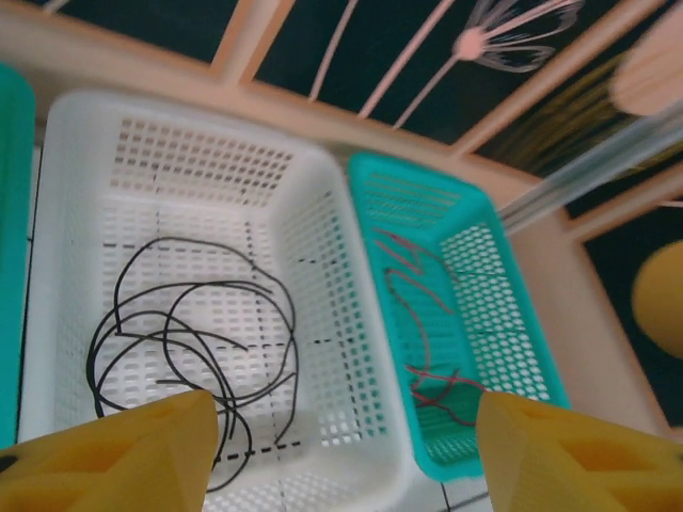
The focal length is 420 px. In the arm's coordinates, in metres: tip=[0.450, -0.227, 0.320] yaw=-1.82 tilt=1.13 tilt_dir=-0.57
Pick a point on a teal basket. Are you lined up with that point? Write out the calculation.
Teal basket: pixel (17, 104)
Going straight down, the gripper lands at: (106, 489)
Gap right in the image ≈ -0.140 m
Gap up in the image ≈ 0.233 m
Image right, in the arm's axes = (cos(yaw), sin(yaw)) = (cos(-1.82), sin(-1.82)) = (-0.247, -0.969)
Image up, in the arm's axes = (-sin(yaw), cos(yaw)) = (0.969, -0.247)
Move = gap right × image right + gap up × image up = -0.140 × (-0.247, -0.969) + 0.233 × (0.969, -0.247) = (0.260, 0.078) m
Goal = tip + move = (0.450, -0.227) + (0.260, 0.078) = (0.710, -0.149) m
Length of the move = √(0.260² + 0.078²) = 0.271 m
Lined up (within 0.02 m)? 0.271 ≥ 0.02, so no
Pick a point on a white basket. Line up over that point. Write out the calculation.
White basket: pixel (139, 171)
Going straight down, the gripper lands at: (106, 489)
Gap right in the image ≈ -0.051 m, after correcting for the viewing angle (in raw pixels, the point is right of the landing spot)
Gap up in the image ≈ 0.264 m
Image right, in the arm's axes = (cos(yaw), sin(yaw)) = (cos(-1.82), sin(-1.82)) = (-0.247, -0.969)
Image up, in the arm's axes = (-sin(yaw), cos(yaw)) = (0.969, -0.247)
Move = gap right × image right + gap up × image up = -0.051 × (-0.247, -0.969) + 0.264 × (0.969, -0.247) = (0.268, -0.016) m
Goal = tip + move = (0.450, -0.227) + (0.268, -0.016) = (0.718, -0.243) m
Length of the move = √(0.268² + (-0.016)²) = 0.268 m
Lined up before moving (within 0.02 m)? 0.268 ≥ 0.02, so no
